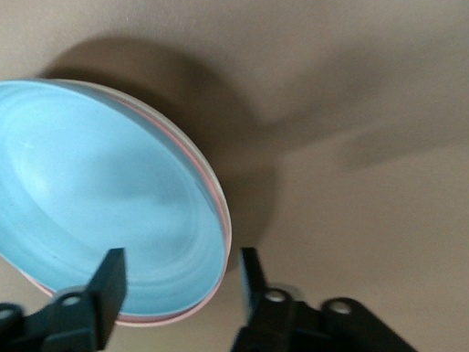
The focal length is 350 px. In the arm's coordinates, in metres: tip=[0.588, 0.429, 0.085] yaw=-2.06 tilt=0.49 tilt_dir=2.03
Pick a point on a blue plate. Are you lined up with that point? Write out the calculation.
Blue plate: at (76, 187)
Spot straight below the gripper: (229, 158)
Gap right in the image ≈ -0.100 m
Gap up in the image ≈ -0.018 m
Image right, in the arm's axes = (cos(yaw), sin(yaw)) = (cos(-2.06), sin(-2.06)) = (-0.470, -0.883)
Image up, in the arm's axes = (-sin(yaw), cos(yaw)) = (0.883, -0.470)
Move = gap right × image right + gap up × image up = -0.100 × (-0.470, -0.883) + (-0.018) × (0.883, -0.470) = (0.031, 0.097) m
Target = tip + move = (0.588, 0.429) + (0.031, 0.097) = (0.619, 0.526) m
Length of the move = √(0.031² + 0.097²) = 0.102 m
Lined up (within 0.02 m)? 0.102 ≥ 0.02, so no
